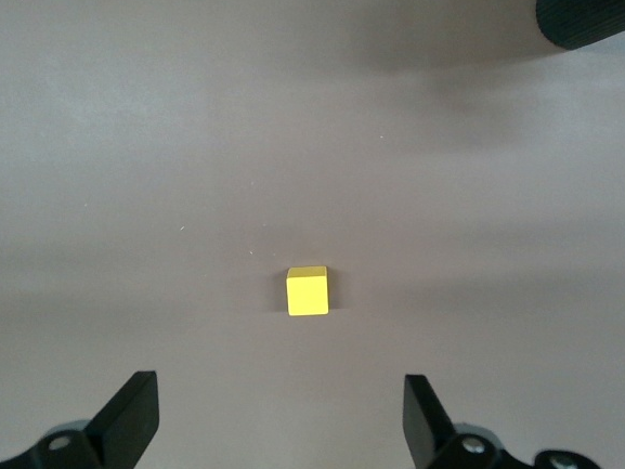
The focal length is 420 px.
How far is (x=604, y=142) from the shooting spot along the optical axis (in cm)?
51.2

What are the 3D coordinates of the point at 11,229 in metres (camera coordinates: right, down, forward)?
(-0.404, -0.007, 0.557)

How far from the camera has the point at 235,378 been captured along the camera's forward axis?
0.593 meters

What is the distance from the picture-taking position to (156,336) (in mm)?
583

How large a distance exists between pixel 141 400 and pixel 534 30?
0.559m

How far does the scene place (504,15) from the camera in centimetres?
48.6

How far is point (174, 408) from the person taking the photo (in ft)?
1.986

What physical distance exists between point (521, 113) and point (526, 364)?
33.7cm

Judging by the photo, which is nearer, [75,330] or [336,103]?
[336,103]

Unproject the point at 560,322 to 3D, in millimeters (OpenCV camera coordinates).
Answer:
(334, 118, 561)

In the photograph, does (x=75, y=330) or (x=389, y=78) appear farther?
(x=75, y=330)

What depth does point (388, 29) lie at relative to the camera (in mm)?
494

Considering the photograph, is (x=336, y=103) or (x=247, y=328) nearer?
(x=336, y=103)

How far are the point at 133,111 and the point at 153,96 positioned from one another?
0.031m

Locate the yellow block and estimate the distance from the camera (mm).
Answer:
[308, 291], 504 mm

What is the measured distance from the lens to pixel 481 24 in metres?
0.489

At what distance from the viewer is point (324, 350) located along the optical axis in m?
0.580

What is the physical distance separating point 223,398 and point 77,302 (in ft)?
0.799
